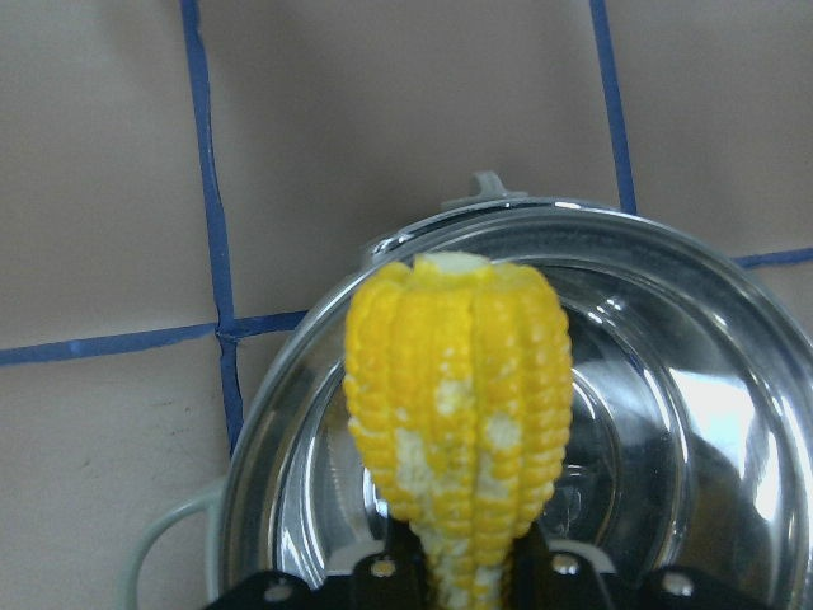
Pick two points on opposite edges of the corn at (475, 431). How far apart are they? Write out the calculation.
Actual size ≈ 4.6 cm
Opposite edges: (351, 431), (568, 431)
Size in the image = 568 - 351 = 217 px
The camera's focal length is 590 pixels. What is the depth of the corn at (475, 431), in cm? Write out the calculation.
Distance from the camera = focal length * actual size / size in the image = 590 * 4.6 / 217 = 12.5 cm
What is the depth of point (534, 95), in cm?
32.4
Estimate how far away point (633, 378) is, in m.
0.273
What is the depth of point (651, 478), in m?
0.285
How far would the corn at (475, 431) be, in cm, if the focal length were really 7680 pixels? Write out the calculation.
Distance from the camera = focal length * actual size / size in the image = 7680 * 4.6 / 217 = 162.8 cm
